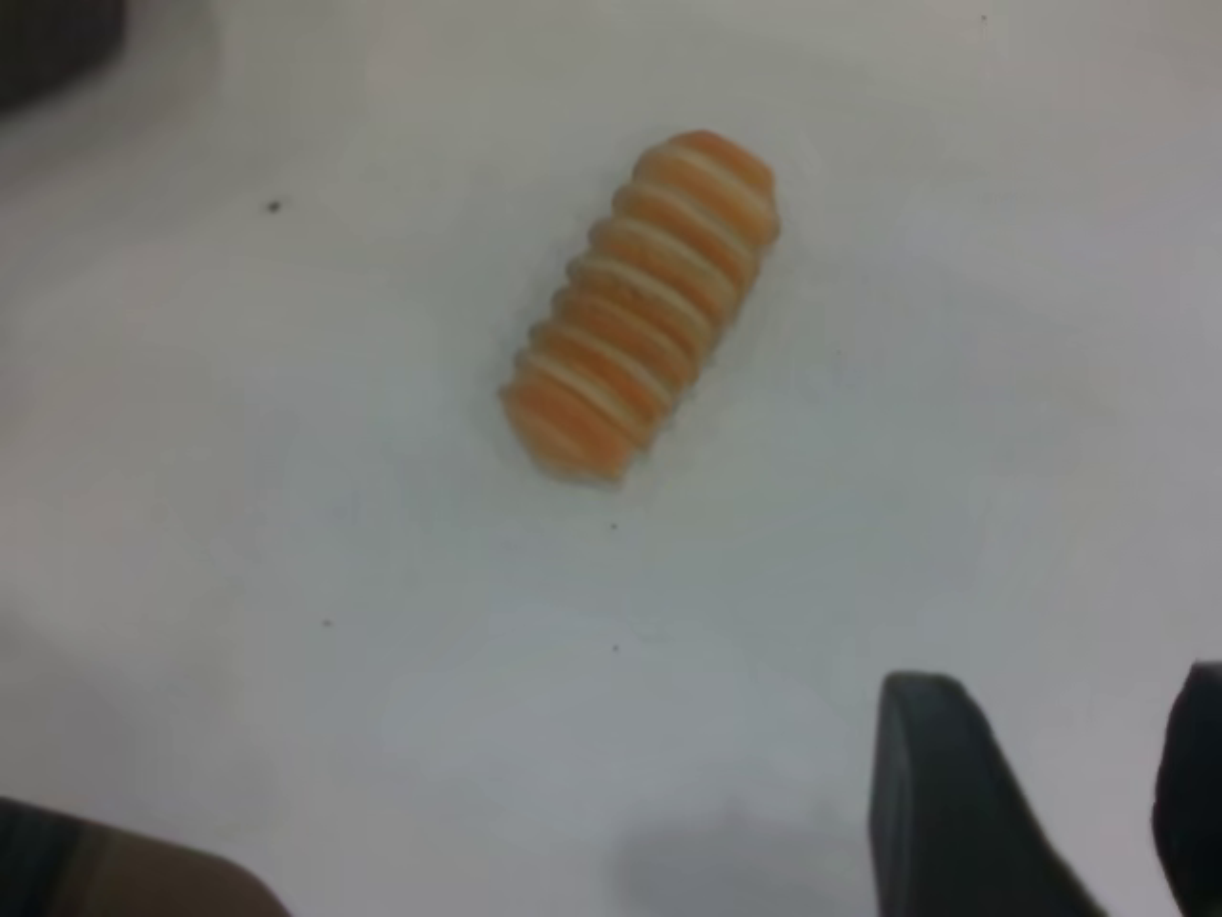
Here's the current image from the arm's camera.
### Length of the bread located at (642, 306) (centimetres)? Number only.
14.4

